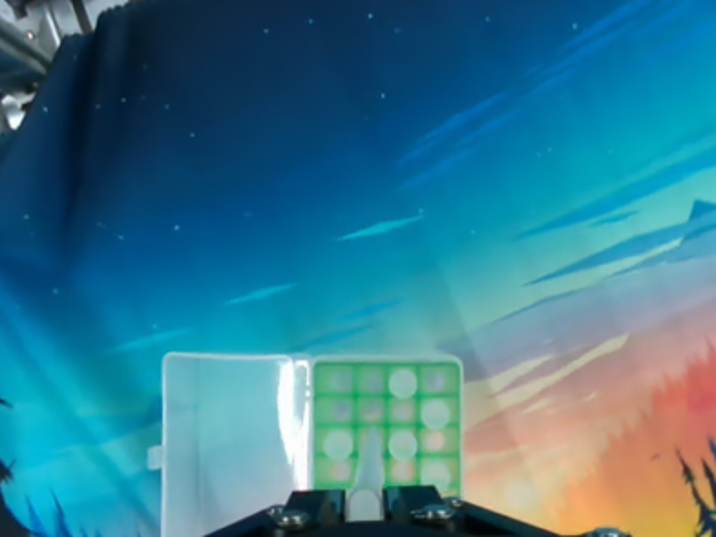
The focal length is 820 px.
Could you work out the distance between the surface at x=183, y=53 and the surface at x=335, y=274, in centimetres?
19.5 cm
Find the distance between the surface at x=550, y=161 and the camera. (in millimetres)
599 mm
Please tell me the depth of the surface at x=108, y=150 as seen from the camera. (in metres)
0.605 m
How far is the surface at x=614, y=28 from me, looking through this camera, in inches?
23.6 in
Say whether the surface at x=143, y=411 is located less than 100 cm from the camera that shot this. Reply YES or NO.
YES
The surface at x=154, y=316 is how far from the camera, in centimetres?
60.2 cm
